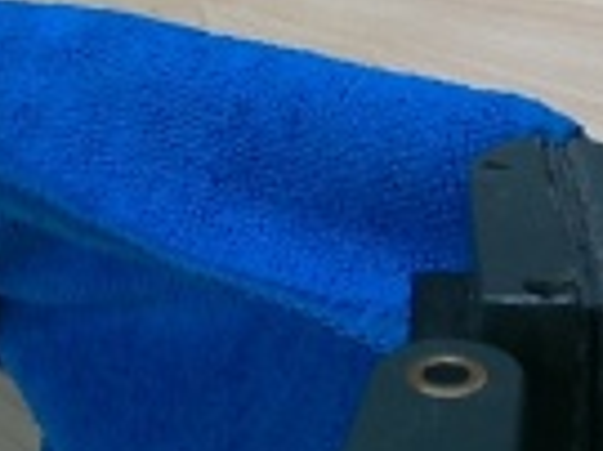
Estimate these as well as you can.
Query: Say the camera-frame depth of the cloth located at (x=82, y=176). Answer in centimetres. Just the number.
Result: 15.1
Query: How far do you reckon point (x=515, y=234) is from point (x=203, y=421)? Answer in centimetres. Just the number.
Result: 9.5
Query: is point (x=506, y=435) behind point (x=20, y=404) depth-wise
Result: No.
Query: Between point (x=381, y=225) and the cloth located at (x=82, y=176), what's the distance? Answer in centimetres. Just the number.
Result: 5.3
